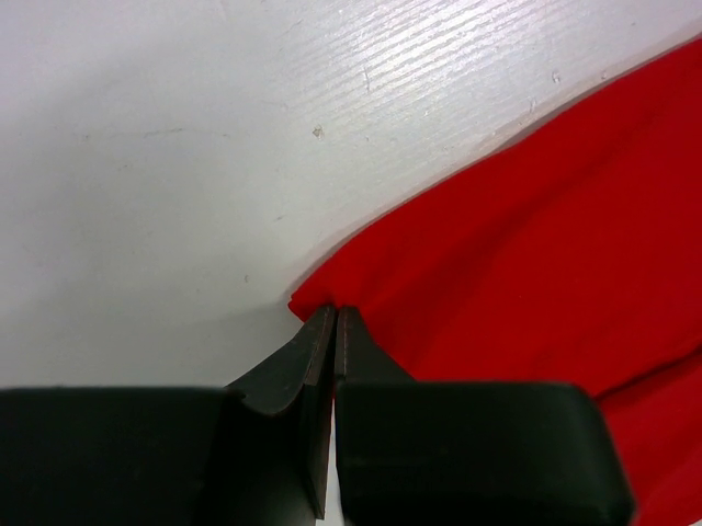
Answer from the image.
Which is closer to the camera if you compare point (41, 189) and point (54, 414)? Use a full sentence.
=> Between point (41, 189) and point (54, 414), the one that comes first in depth is point (54, 414).
Which is closer to the camera if you compare point (532, 35) and point (493, 349)? Use a full sentence.
=> Between point (532, 35) and point (493, 349), the one that comes first in depth is point (532, 35).
Which is closer to the camera if you compare point (652, 125) and point (135, 87)? Use a full sentence.
=> Between point (652, 125) and point (135, 87), the one that comes first in depth is point (135, 87).
What distance separates point (383, 41) from the camera? No need to be exact. Use a full sentence.
=> Relative to the camera, point (383, 41) sits at a depth of 133 millimeters.
Checking: how far is point (493, 349) from point (532, 35)? No need to be exact. Use a full sentence.
=> Point (532, 35) lies at a distance from point (493, 349) of about 112 millimeters.
Roughly how far is point (652, 125) from point (54, 414) in the actual scene? No need to be exact. Use a full sentence.
=> Going straight from point (652, 125) to point (54, 414) covers 186 millimeters.
